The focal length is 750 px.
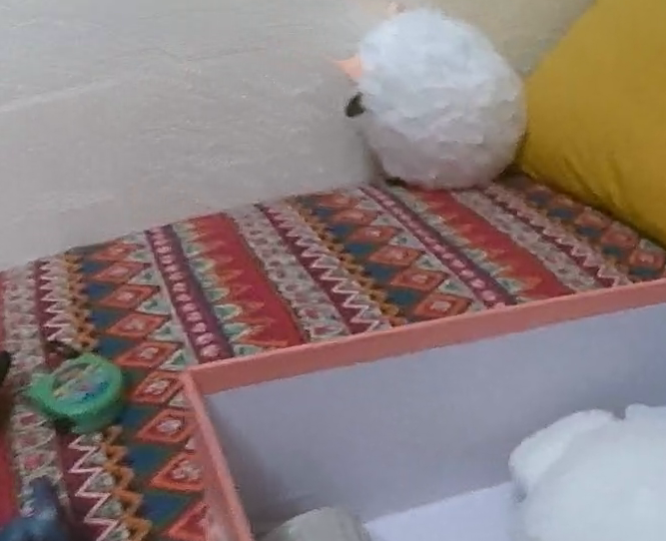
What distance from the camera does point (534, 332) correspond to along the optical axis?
0.349 metres

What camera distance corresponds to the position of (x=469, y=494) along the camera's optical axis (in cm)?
39.3

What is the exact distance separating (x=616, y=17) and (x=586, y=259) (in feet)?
1.019

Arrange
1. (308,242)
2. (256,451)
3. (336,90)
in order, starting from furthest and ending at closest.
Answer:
(336,90) → (308,242) → (256,451)

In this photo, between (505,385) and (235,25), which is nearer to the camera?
(505,385)

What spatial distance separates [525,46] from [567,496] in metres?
0.636

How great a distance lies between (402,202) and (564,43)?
0.887 feet

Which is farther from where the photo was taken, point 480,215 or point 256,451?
point 480,215

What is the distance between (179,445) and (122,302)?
17.1cm

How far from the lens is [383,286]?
573mm

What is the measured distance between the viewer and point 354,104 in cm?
71.1

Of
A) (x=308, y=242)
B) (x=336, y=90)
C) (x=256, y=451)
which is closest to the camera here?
(x=256, y=451)

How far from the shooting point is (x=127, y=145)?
0.685 meters

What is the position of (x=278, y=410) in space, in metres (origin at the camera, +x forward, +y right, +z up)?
(0.321, -0.025, -0.060)

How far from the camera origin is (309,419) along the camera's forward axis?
328mm

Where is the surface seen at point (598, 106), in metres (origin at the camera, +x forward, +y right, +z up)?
(0.699, 0.258, 0.171)

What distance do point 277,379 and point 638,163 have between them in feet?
1.578

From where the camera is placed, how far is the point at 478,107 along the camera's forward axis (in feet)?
2.263

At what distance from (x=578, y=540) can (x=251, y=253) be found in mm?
403

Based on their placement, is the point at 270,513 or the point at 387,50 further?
the point at 387,50

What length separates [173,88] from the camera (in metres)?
0.680

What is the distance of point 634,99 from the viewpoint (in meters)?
0.675

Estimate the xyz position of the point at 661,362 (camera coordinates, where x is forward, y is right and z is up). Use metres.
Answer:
(0.391, 0.186, -0.050)
